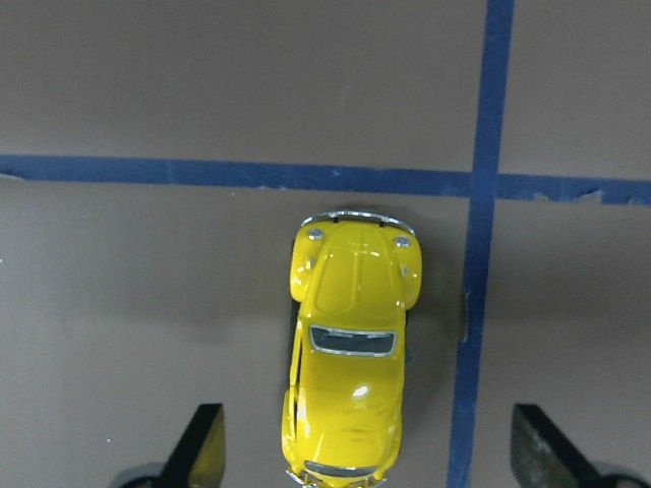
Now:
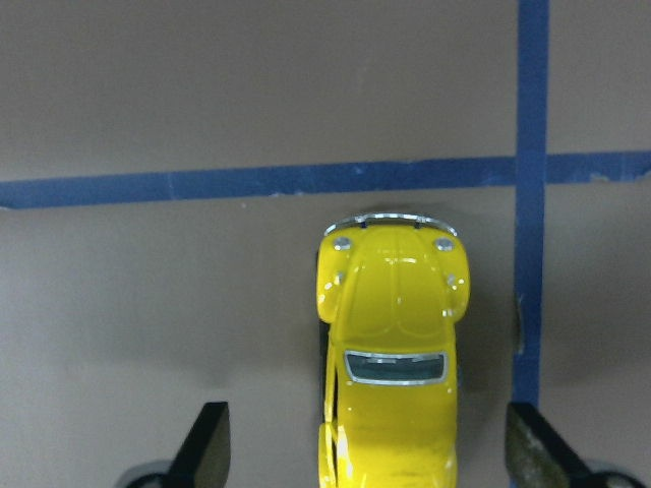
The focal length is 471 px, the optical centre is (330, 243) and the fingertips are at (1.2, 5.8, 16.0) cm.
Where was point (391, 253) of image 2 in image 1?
[356, 246]
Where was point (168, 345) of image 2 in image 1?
[157, 309]
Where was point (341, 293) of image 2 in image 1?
[311, 276]
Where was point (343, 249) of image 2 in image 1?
[316, 239]
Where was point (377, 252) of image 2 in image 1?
[345, 244]
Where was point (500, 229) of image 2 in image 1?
[454, 233]
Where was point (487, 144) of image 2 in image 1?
[448, 160]
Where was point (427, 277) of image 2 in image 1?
[385, 268]
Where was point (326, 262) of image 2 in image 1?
[300, 249]
